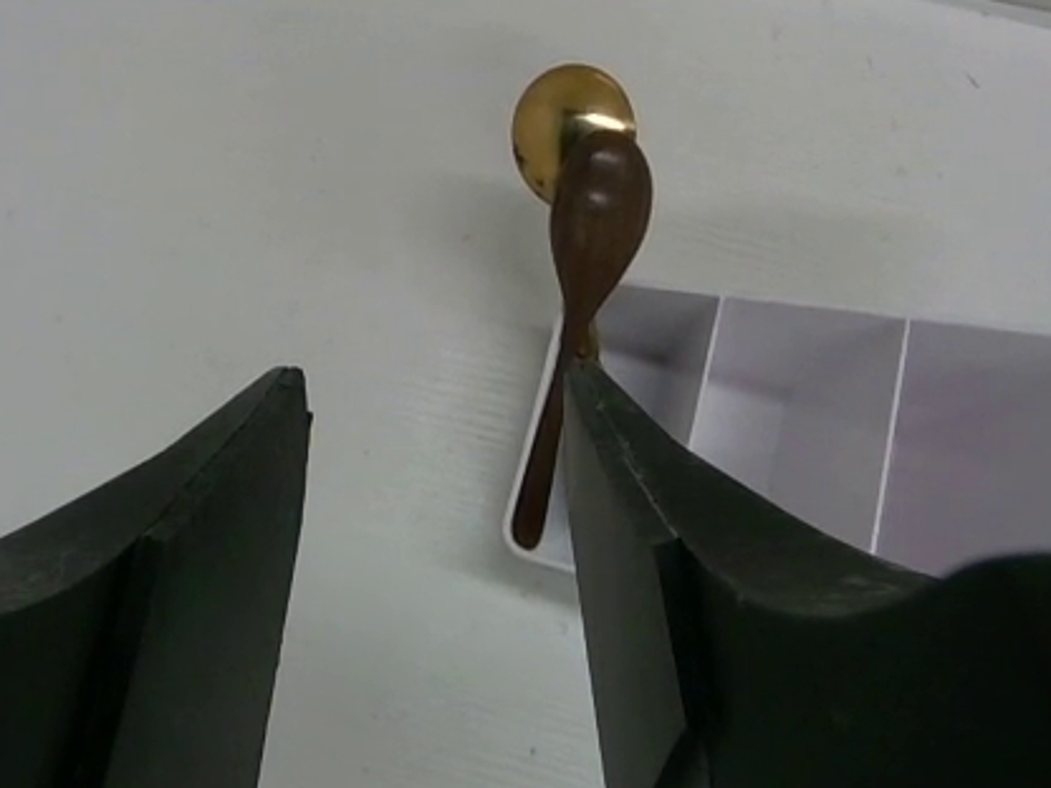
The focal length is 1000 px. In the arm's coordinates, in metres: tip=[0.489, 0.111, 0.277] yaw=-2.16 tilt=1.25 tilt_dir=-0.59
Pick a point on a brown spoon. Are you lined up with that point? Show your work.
Brown spoon: at (602, 193)
Going straight down, the gripper lands at: (457, 545)
Error right in the picture ≈ 0.047 m
Error up in the picture ≈ 0.095 m
Picture right, in the arm's axes = (cos(yaw), sin(yaw)) = (cos(-2.16), sin(-2.16)) = (-0.556, -0.831)
Picture up, in the arm's axes = (-sin(yaw), cos(yaw)) = (0.831, -0.556)
Move = error right × picture right + error up × picture up = 0.047 × (-0.556, -0.831) + 0.095 × (0.831, -0.556) = (0.053, -0.092) m
Target = tip + move = (0.489, 0.111) + (0.053, -0.092) = (0.542, 0.019) m
Length of the move = √(0.053² + (-0.092)²) = 0.106 m
Lined up (within 0.02 m)? 0.106 ≥ 0.02, so no
